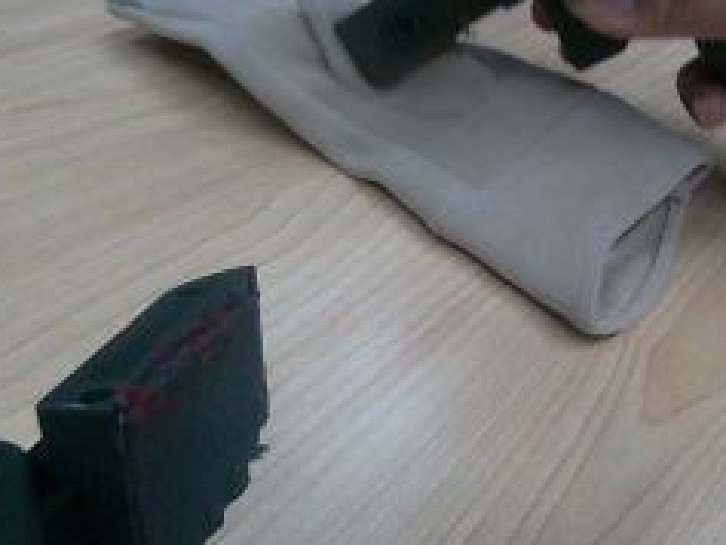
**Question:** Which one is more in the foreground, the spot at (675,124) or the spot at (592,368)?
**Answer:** spot at (592,368)

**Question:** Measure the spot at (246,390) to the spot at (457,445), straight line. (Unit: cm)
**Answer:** 7.4

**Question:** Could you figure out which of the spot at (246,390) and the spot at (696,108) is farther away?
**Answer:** spot at (696,108)

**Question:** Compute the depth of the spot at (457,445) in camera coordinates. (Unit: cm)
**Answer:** 15.3

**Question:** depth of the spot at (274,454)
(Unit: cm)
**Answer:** 15.2

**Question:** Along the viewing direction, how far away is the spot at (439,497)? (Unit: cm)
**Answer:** 14.4

